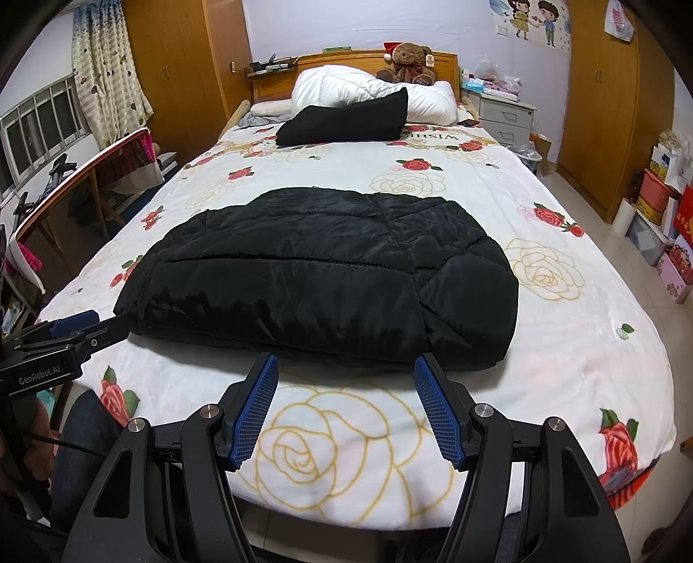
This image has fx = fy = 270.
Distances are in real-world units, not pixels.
From the point at x=164, y=186, how far is the point at x=447, y=278?
120.2 cm
What is the depth value of the point at x=364, y=93?
100.6 cm
Give me the range from the camera to the point at x=164, y=186.
90.5 cm
If I'm looking through this camera, how far away is the point at x=299, y=419?
20.9 cm
Identify whichever of the point at x=264, y=90 and the point at x=447, y=278 lies farther from the camera.
the point at x=264, y=90
How far is the point at x=409, y=409 from where the picture was taken?
20.9 cm
